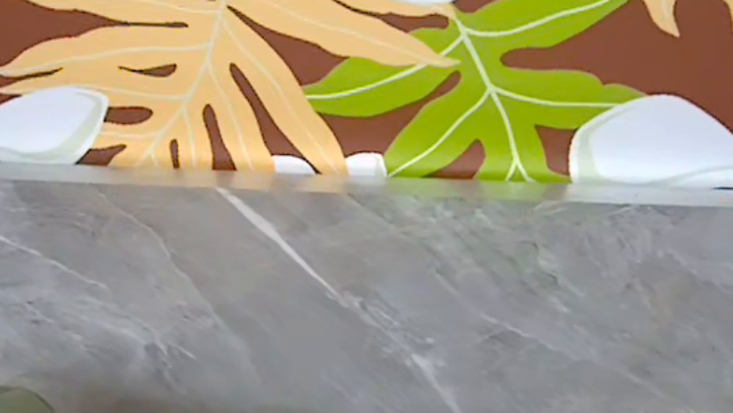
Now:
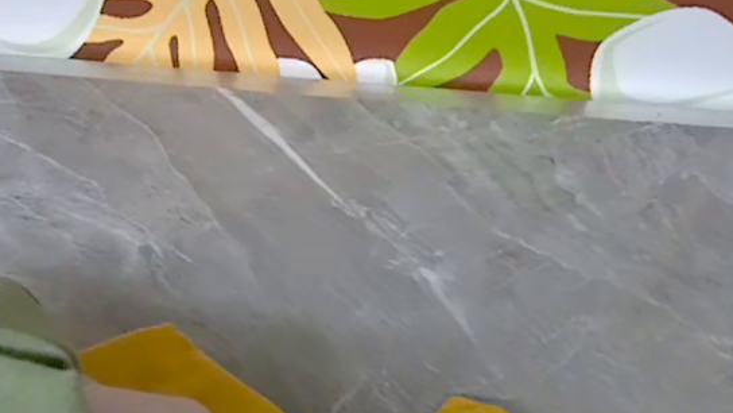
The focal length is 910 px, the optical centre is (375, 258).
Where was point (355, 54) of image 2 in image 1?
[345, 150]
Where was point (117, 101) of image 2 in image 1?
[122, 205]
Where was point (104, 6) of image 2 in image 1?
[107, 114]
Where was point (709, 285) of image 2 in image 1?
[687, 360]
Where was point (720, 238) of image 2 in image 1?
[696, 314]
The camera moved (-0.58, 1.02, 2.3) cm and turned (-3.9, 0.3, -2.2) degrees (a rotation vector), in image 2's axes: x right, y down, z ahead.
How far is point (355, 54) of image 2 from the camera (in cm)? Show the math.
In image 1: (345, 150)
Lens distortion: small, but non-square pixels can throw off triangulation
Estimated depth ≈ 51.7 cm
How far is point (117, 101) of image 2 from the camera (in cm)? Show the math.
In image 1: (122, 205)
Lens distortion: small, but non-square pixels can throw off triangulation
Estimated depth ≈ 48.5 cm
